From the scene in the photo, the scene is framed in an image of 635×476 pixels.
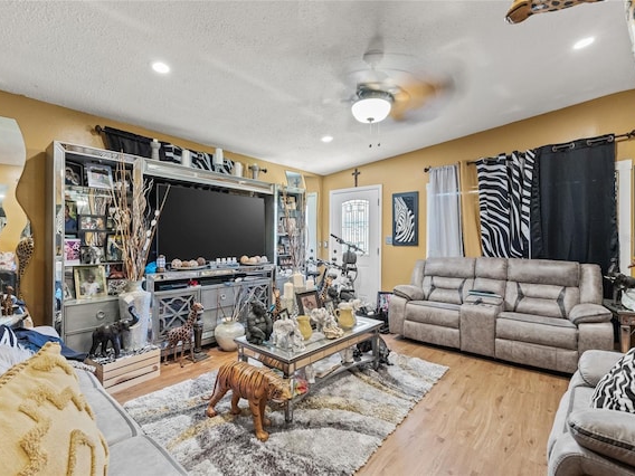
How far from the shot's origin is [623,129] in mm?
3239

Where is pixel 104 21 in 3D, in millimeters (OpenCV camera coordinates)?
(-1276, -1294, 1782)

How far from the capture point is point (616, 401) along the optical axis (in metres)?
1.20

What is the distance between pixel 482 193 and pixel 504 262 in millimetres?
905

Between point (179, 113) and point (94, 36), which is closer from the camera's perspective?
point (94, 36)

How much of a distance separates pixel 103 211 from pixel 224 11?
2214 mm

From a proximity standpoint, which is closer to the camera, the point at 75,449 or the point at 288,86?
the point at 75,449

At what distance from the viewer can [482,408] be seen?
2.26 m

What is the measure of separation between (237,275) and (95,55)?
8.23 feet

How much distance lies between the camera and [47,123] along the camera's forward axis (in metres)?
2.62

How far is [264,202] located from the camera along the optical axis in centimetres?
435

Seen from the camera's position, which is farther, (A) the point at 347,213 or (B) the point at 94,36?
(A) the point at 347,213

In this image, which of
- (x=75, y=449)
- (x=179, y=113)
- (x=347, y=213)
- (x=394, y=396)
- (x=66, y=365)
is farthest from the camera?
(x=347, y=213)

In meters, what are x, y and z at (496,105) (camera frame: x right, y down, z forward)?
(1.87, -1.39, 3.28)

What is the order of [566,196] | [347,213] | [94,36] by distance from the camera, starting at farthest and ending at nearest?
[347,213] > [566,196] > [94,36]

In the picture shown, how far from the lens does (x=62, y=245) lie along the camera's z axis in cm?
250

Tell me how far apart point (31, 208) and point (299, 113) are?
8.42 ft

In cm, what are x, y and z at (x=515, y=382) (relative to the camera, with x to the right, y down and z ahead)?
(170, 125, 270)

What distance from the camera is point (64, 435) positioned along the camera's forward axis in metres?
0.76

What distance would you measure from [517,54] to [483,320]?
7.83 feet

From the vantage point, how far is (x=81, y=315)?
8.34 ft

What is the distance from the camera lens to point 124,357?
7.93ft

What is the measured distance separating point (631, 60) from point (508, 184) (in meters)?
1.47
